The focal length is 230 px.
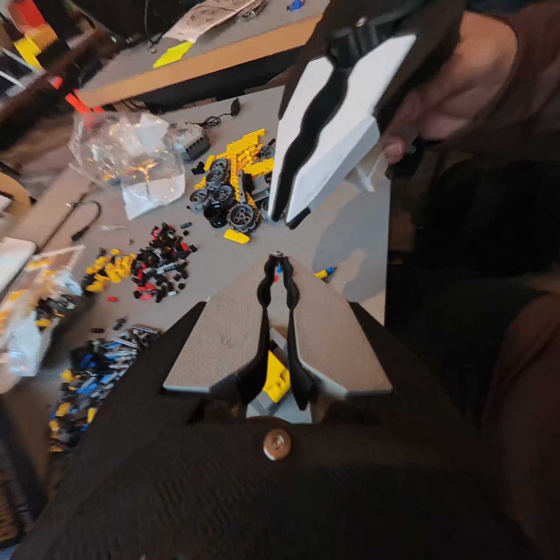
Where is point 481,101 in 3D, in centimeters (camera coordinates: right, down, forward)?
(12.8, -11.3, 14.9)

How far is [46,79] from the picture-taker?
1.321 m

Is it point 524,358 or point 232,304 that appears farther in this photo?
point 524,358

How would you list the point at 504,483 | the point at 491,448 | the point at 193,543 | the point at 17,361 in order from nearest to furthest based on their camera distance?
the point at 193,543 < the point at 504,483 < the point at 491,448 < the point at 17,361

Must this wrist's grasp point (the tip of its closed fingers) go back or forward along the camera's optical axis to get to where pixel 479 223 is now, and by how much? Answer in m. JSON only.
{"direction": "forward", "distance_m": 0.423}

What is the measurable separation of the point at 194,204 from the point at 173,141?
0.158 metres

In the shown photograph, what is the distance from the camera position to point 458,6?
0.331ft

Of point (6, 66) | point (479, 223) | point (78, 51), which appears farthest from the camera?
point (78, 51)

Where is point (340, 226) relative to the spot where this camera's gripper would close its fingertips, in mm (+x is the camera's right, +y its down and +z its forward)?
(67, -44, 108)

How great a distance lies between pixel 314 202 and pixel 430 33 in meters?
0.085

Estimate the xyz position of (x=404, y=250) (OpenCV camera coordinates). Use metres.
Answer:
(0.504, -0.121, 0.949)

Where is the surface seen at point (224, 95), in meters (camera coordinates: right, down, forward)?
(-0.132, -0.437, 0.557)

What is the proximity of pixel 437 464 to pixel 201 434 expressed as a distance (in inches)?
1.96

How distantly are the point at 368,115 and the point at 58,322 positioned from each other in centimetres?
38.4

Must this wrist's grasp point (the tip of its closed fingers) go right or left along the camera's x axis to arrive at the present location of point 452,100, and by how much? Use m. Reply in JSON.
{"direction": "right", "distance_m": 0.109}

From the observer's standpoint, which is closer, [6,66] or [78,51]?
[6,66]

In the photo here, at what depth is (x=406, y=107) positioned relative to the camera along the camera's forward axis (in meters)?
0.129

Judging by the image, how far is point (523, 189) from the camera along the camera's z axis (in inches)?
20.33

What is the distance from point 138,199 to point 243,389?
16.40 inches

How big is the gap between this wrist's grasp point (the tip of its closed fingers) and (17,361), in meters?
0.339

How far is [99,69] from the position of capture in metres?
1.607

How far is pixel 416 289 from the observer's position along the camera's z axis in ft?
0.984

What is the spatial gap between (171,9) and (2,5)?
7.069 meters

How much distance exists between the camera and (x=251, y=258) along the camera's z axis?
0.907 ft

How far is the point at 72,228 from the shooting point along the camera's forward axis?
44.2 centimetres

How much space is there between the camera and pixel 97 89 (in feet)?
1.868

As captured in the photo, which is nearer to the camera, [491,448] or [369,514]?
[369,514]
